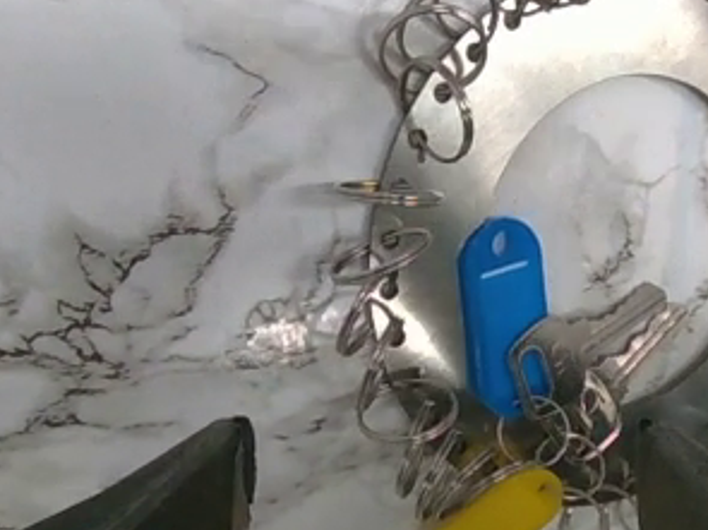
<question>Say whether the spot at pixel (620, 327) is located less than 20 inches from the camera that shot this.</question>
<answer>yes</answer>
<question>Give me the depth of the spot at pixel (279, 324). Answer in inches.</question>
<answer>8.1</answer>
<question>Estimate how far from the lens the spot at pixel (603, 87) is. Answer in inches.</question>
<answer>8.8</answer>
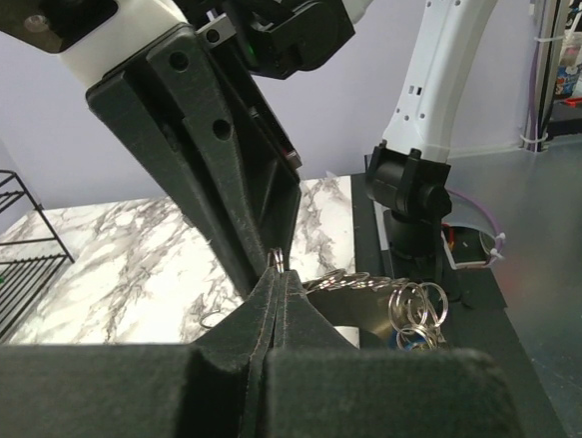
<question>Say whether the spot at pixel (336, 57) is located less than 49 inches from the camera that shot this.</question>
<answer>yes</answer>
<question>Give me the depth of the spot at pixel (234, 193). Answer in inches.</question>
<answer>6.7</answer>
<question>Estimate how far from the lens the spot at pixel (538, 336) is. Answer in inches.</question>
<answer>14.9</answer>
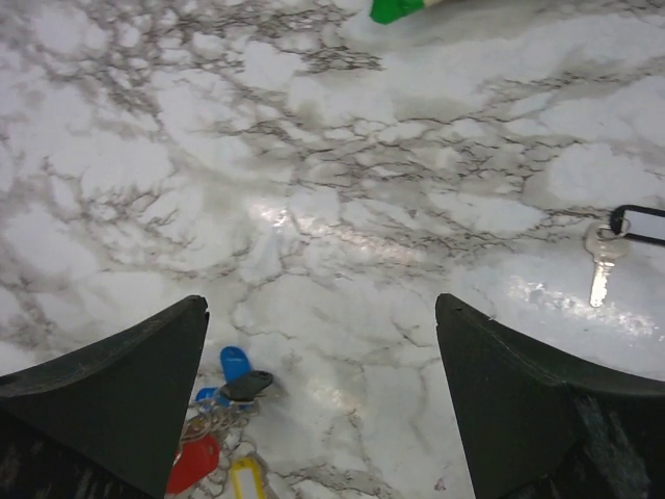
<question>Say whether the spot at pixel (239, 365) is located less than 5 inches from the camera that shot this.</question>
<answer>no</answer>
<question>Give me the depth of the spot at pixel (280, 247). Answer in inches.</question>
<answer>12.5</answer>
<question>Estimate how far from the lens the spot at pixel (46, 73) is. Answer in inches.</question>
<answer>16.5</answer>
